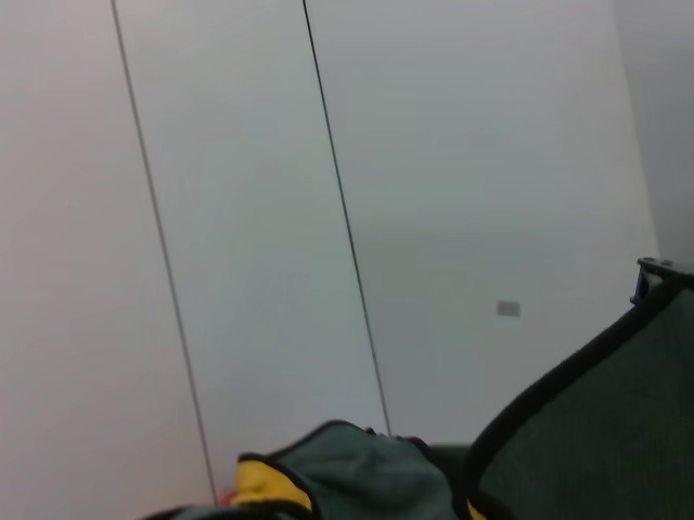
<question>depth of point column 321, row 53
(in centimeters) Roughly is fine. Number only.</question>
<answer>91</answer>
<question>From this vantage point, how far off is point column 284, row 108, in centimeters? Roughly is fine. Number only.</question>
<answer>79</answer>
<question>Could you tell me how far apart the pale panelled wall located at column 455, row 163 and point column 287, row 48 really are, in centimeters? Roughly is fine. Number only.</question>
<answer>26</answer>
